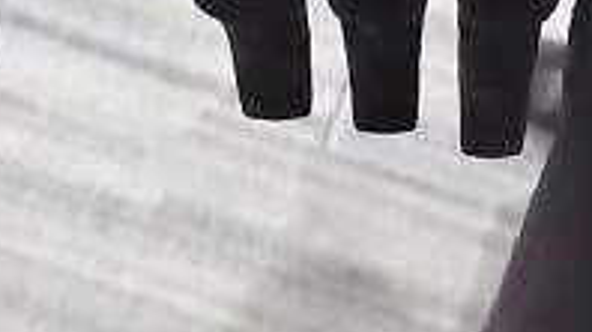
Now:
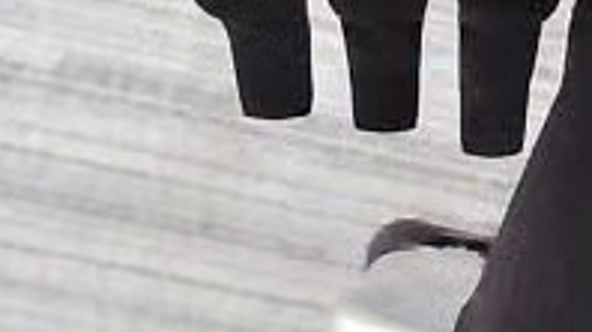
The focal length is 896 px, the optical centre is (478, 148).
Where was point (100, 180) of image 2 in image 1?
moved
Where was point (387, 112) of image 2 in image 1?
on the gripper
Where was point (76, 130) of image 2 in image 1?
moved
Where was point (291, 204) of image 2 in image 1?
moved
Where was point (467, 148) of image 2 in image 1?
on the gripper
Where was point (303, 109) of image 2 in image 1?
on the gripper
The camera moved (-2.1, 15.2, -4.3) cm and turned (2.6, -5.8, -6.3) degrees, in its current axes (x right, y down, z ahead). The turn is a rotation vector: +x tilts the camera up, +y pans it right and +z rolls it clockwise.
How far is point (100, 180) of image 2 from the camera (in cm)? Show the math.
In image 1: it moved, so can't triangulate
Depth by eye: about 6.4 cm
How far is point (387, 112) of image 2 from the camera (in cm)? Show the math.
In image 1: it moves with the camera, so can't triangulate
Depth by eye: about 8.6 cm
